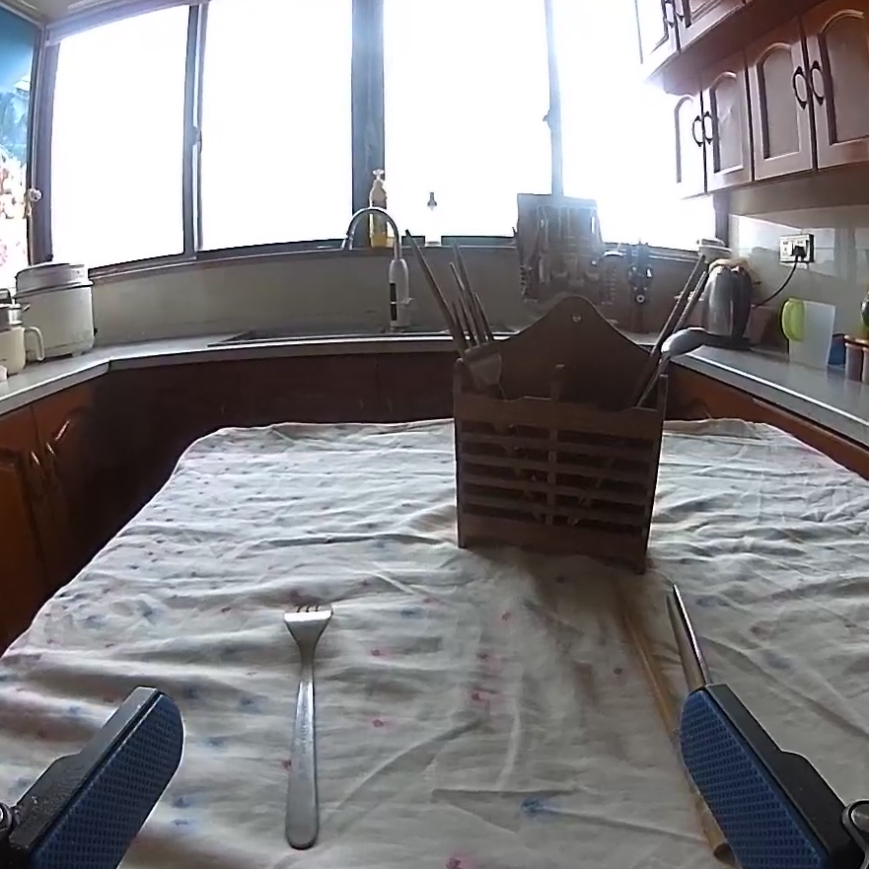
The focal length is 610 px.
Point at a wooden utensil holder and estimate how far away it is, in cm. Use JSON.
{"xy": [544, 475], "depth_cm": 42.0}
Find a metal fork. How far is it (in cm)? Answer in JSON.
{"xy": [304, 622], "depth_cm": 34.2}
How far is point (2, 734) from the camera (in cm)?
24.4
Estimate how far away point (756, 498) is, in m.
0.546
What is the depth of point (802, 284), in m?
1.501
